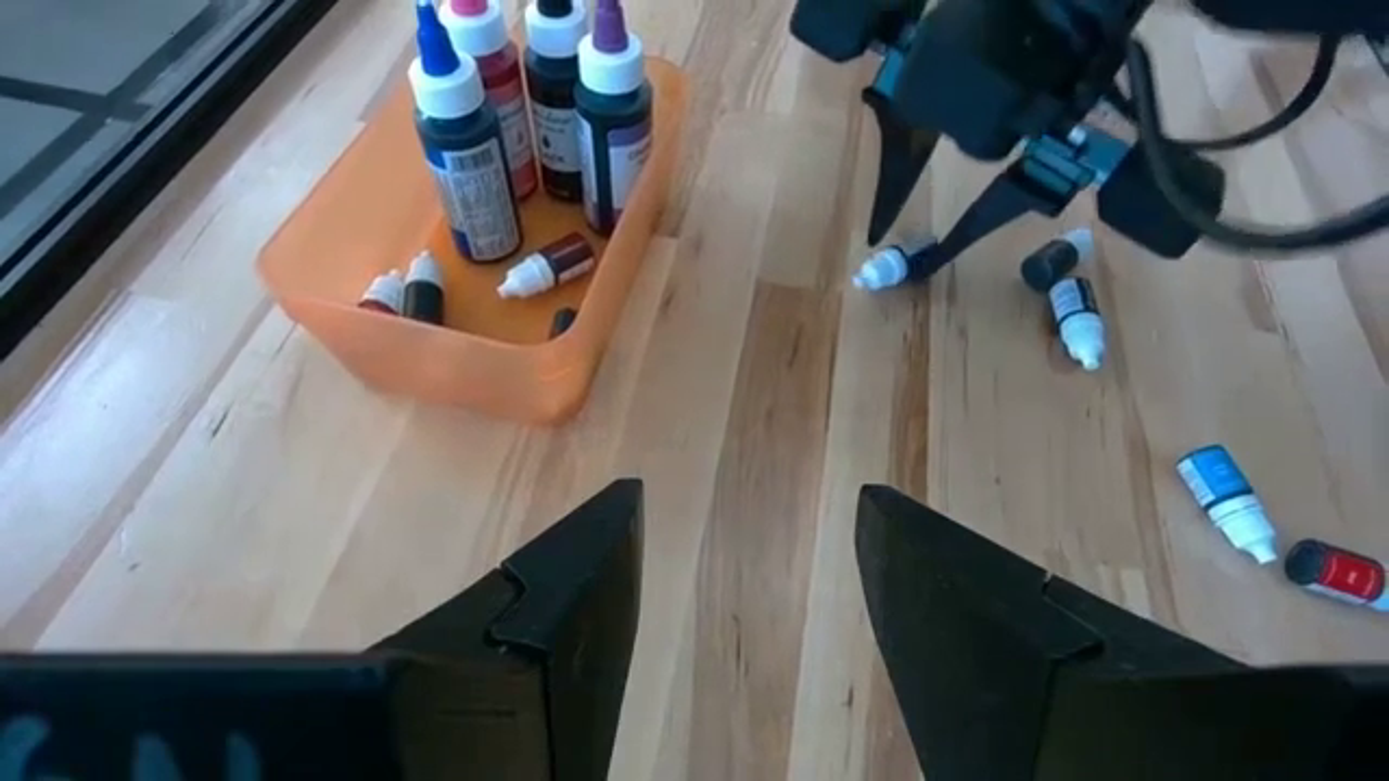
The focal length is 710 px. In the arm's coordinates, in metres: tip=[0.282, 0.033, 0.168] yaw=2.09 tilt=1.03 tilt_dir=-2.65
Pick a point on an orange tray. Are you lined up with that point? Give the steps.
Orange tray: pixel (489, 365)
Where the gripper would land, going straight down: (711, 757)
Error right in the image: about -0.085 m
Error up in the image: about 0.123 m
Image right, in the arm's axes = (cos(yaw), sin(yaw)) = (cos(2.09), sin(2.09)) = (-0.496, 0.868)
Image up, in the arm's axes = (-sin(yaw), cos(yaw)) = (-0.868, -0.496)
Move = error right * image right + error up * image up = -0.085 * (-0.496, 0.868) + 0.123 * (-0.868, -0.496) = (-0.065, -0.135) m
Target = tip + move = (0.282, 0.033) + (-0.065, -0.135) = (0.217, -0.102) m
Distance to move = sqrt((-0.065)^2 + (-0.135)^2) = 0.150 m
Lined up (within 0.02 m)? 0.150 >= 0.02, so no
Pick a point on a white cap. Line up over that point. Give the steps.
White cap: pixel (450, 96)
Where the gripper would land, going straight down: (711, 757)
Error right in the image: about -0.108 m
Error up in the image: about 0.217 m
Image right, in the arm's axes = (cos(yaw), sin(yaw)) = (cos(2.09), sin(2.09)) = (-0.496, 0.868)
Image up, in the arm's axes = (-sin(yaw), cos(yaw)) = (-0.868, -0.496)
Move = error right * image right + error up * image up = -0.108 * (-0.496, 0.868) + 0.217 * (-0.868, -0.496) = (-0.135, -0.201) m
Target = tip + move = (0.282, 0.033) + (-0.135, -0.201) = (0.147, -0.168) m
Distance to move = sqrt((-0.135)^2 + (-0.201)^2) = 0.242 m
Lined up already (within 0.02 m)? 0.242 >= 0.02, so no
